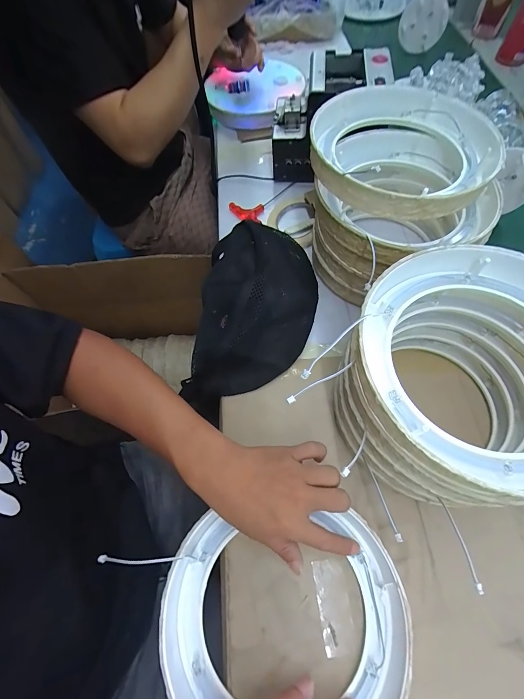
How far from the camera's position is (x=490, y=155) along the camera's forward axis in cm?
37.0

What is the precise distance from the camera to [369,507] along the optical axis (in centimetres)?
34.9

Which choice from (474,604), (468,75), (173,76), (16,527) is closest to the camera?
(16,527)

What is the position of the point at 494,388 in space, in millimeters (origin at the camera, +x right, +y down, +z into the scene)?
(281, 47, 392)

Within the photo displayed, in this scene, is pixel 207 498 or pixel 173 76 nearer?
pixel 207 498

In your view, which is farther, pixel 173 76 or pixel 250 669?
pixel 173 76

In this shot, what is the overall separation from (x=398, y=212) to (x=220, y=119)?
1.694 feet

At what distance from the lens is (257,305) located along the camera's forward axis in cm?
40.9

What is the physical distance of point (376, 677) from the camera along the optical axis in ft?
0.912

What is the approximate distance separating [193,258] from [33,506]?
533 mm

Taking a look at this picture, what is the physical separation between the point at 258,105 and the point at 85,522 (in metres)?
0.749

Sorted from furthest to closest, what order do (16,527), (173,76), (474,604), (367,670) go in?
(173,76) → (474,604) → (367,670) → (16,527)

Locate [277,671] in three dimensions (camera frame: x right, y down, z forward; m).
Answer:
(0.014, 0.290, 0.293)

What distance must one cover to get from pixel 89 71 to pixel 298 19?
0.576 metres

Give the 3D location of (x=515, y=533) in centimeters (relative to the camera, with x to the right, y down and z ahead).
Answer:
(26.3, 19.1, 33.6)

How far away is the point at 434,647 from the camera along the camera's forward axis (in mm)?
299

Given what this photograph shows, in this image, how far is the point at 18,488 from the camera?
0.253 metres

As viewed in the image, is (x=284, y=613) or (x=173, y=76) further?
(x=173, y=76)

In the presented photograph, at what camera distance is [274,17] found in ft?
2.526

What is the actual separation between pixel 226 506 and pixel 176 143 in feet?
2.762

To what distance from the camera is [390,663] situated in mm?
279

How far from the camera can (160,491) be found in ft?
1.581

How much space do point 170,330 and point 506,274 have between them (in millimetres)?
820
